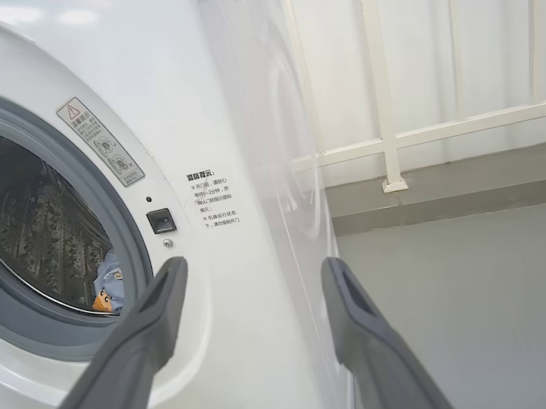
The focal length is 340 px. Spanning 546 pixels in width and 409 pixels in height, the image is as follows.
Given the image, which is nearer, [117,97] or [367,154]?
[117,97]

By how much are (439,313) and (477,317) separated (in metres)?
0.065

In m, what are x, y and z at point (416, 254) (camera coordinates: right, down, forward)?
(0.368, 0.130, 0.903)

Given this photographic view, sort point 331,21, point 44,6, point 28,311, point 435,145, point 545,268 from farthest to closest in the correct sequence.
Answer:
point 435,145 → point 331,21 → point 545,268 → point 28,311 → point 44,6

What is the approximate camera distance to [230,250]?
267mm

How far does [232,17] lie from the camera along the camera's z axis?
24.8 centimetres

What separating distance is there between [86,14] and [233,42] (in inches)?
3.81

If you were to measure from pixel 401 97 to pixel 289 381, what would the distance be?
34.92 inches

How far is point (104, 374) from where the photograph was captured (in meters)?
0.060

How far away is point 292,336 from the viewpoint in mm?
296

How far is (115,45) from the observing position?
0.693ft

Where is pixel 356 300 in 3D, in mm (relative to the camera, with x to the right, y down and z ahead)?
(21, 24, 86)

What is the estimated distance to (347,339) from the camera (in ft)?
0.270

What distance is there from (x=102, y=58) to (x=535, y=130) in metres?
1.202

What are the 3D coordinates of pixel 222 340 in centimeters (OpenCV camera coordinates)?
(-4.8, 12.8, 31.2)

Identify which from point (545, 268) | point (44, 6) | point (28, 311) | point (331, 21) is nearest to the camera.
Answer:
point (44, 6)

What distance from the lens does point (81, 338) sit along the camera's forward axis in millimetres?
409

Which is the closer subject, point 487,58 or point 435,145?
point 487,58

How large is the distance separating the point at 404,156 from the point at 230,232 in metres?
0.969

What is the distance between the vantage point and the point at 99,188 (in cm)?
27.8

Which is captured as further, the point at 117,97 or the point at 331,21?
the point at 331,21

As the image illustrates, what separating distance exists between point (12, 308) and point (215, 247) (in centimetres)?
35.1

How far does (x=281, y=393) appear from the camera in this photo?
1.085 ft
